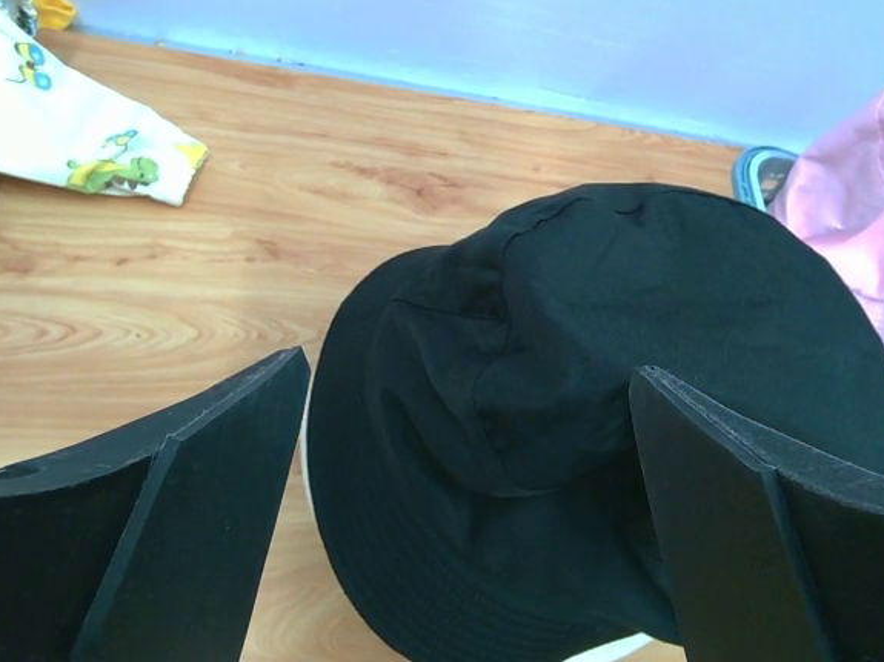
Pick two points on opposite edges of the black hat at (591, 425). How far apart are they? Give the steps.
Real size: about 24.5 cm
Edges: (322, 538), (863, 313)
Apparent size = sqrt((863 - 322)^2 + (538 - 313)^2) = 586 px
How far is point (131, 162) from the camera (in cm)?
49.1
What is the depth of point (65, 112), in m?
0.471
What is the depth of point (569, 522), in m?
0.229
